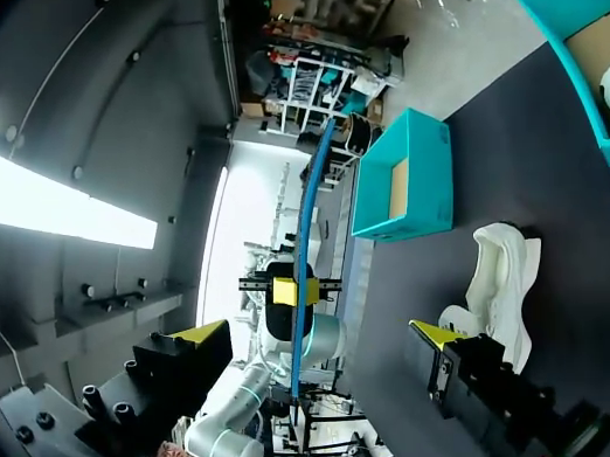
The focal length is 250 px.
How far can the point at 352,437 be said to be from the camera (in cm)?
197.4

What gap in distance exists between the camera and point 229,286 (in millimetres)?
4742

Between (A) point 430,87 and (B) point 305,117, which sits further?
(B) point 305,117

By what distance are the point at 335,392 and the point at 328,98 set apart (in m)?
4.010

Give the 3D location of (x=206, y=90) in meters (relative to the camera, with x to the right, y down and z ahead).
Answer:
(-1.788, -2.453, 3.634)

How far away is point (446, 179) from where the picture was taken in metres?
0.522

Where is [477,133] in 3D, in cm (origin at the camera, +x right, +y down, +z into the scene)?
(39.6, -22.6, 43.8)

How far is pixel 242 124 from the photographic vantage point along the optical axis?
5.104 m

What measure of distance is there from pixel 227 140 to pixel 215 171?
0.738 metres

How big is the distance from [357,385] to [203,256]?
449.7 cm

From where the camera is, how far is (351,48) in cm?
257.2

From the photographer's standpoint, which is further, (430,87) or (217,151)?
(217,151)

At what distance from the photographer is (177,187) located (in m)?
4.490

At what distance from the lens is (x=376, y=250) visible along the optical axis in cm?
94.0

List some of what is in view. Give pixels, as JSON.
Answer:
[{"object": "insole", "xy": [309, 203]}]

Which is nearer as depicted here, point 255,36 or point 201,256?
point 255,36

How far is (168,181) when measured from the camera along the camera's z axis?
13.353 ft

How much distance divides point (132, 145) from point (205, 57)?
1.648 m
